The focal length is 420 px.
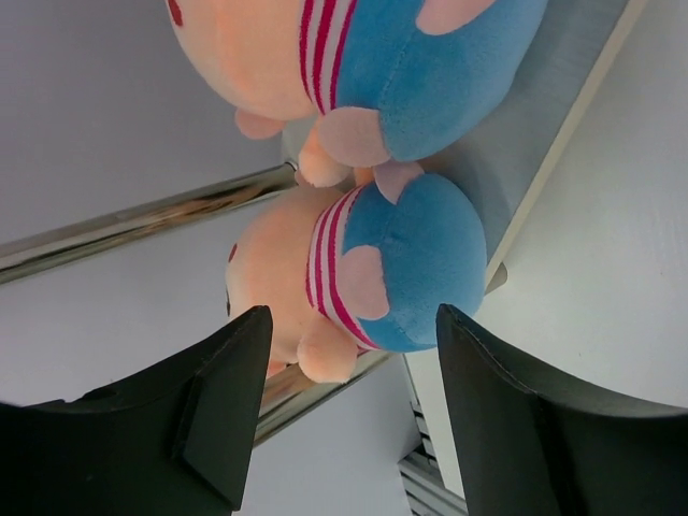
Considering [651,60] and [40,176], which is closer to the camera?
[651,60]

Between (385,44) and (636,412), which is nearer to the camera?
(636,412)

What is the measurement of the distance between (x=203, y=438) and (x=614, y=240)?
0.23 meters

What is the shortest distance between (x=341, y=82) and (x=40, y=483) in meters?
0.13

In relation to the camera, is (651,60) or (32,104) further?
(32,104)

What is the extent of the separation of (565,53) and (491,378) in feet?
0.42

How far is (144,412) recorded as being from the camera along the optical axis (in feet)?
0.20

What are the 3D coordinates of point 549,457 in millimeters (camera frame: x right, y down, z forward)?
(30, 29, 61)

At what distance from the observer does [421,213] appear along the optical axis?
0.18 m

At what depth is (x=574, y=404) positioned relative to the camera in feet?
0.20

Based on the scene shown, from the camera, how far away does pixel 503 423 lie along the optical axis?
80 millimetres

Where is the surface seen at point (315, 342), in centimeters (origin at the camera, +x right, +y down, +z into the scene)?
(-1.5, 3.8, 19.1)

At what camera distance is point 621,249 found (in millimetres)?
223

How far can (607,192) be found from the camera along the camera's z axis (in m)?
0.22

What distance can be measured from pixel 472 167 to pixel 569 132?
45 mm

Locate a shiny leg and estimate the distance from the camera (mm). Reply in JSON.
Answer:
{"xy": [140, 220], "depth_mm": 275}

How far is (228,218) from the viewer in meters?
0.40

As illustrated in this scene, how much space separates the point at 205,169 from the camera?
39.0 cm
